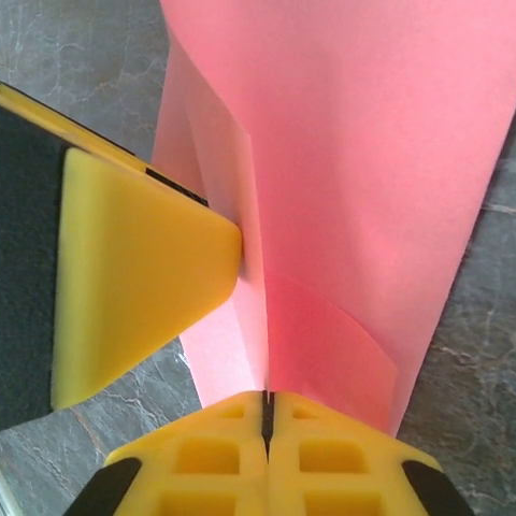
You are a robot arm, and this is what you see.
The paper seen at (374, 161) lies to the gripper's right.
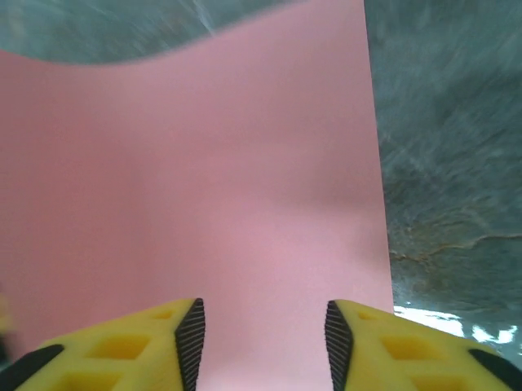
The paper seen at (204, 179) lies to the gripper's left.
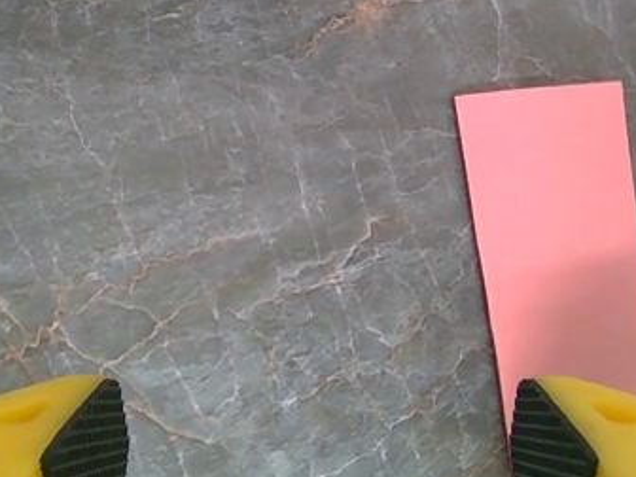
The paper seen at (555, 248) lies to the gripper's right.
